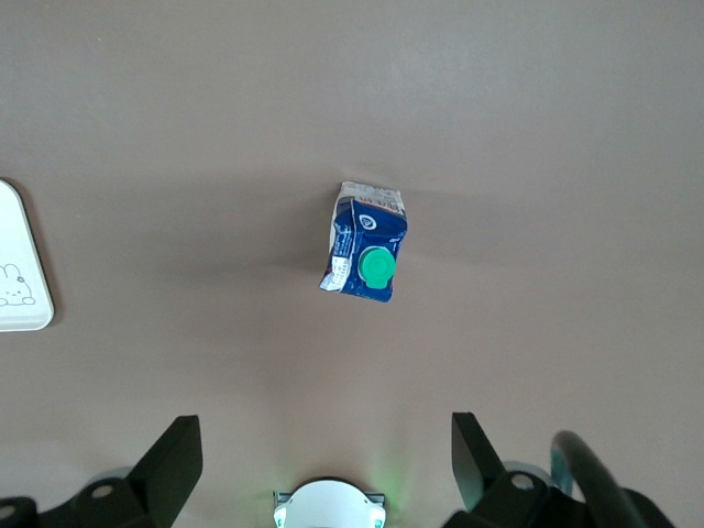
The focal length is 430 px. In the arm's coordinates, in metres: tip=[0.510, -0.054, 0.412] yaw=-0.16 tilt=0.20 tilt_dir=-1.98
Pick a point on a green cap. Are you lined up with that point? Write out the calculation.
Green cap: pixel (364, 256)
Spot straight below the gripper: (352, 257)
Error right in the picture: about 0.010 m
Error up in the picture: about 0.001 m
Picture right, in the arm's axes = (cos(yaw), sin(yaw)) = (cos(-0.16), sin(-0.16)) = (0.987, -0.159)
Picture up, in the arm's axes = (-sin(yaw), cos(yaw)) = (0.159, 0.987)
Move = error right * picture right + error up * picture up = 0.010 * (0.987, -0.159) + 0.001 * (0.159, 0.987) = (0.010, -0.001) m
Target = tip + move = (0.510, -0.054) + (0.010, -0.001) = (0.520, -0.055) m
Length of the move = sqrt(0.010^2 + (-0.001)^2) = 0.010 m
Lined up (within 0.02 m)? 0.010 < 0.02, so yes
